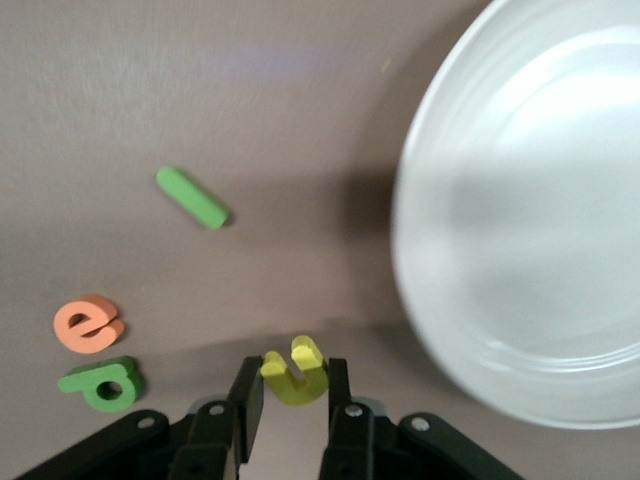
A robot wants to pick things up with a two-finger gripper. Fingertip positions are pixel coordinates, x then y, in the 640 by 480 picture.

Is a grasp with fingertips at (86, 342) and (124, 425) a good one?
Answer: No

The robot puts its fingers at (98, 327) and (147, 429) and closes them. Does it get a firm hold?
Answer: No

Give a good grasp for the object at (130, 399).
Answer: [[43, 349], [163, 412]]

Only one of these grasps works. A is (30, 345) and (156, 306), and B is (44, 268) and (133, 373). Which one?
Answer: A

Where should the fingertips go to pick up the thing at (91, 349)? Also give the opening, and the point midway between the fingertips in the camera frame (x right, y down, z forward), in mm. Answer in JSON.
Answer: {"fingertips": [[44, 335], [137, 308]], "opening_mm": 46, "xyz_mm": [-105, 37, 174]}

